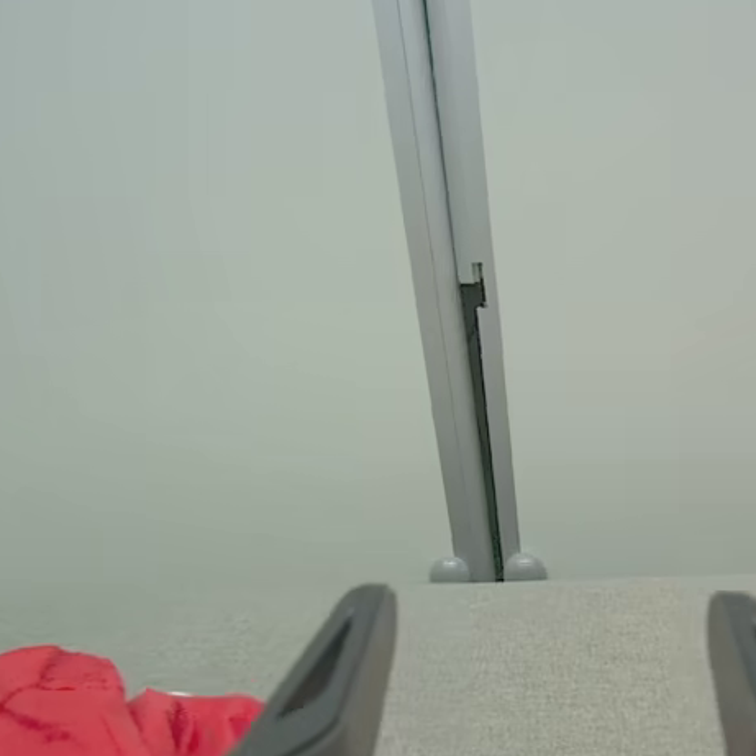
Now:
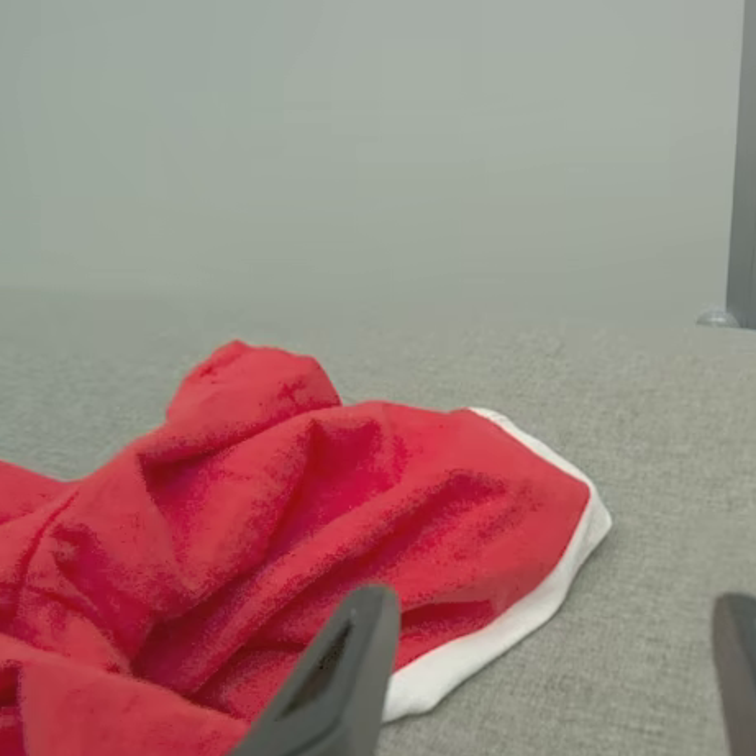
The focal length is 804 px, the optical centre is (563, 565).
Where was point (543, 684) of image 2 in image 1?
out of view
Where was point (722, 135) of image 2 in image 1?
[421, 420]
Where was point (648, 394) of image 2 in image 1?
hidden
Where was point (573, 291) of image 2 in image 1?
[318, 553]
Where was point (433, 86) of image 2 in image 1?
[168, 399]
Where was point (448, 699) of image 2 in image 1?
out of view
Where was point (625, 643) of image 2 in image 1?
out of view
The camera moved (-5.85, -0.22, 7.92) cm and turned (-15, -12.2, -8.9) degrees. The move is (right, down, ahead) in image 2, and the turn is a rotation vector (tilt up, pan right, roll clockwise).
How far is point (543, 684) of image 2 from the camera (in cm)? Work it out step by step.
Same point in image 1: out of view, so can't triangulate
Estimated depth ≈ 19.8 cm
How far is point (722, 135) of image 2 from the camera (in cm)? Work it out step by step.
Same point in image 1: (421, 420)
Lens distortion: small
Corrected for the turn = (421, 420) rotated by (15, 12.2, 8.9) degrees = (632, 181)
Parallax in x = 632 - 722 = -90 px
Pixels from centre = 632 - 563 = 69 px
Depth = (focal length · move right - pixels from centre · move ahead) / parallax = (804 · (-5.85) - 69 · 7.92) / (-90) = (-4703.4 - 546.48) / (-90) = -5249.88 / (-90) = 58.3 cm
